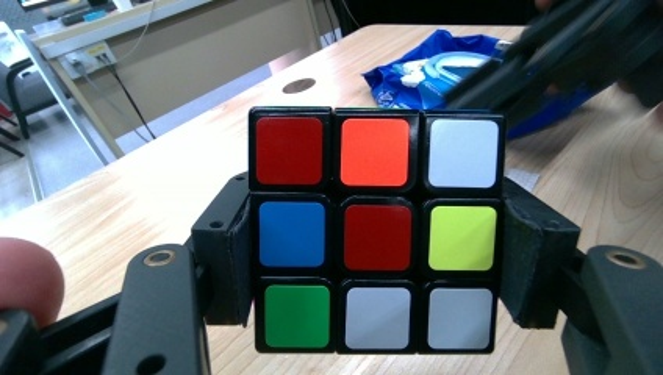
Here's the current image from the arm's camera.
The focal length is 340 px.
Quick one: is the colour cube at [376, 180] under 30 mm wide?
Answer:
no
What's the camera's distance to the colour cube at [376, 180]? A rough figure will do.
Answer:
roughly 0.08 m
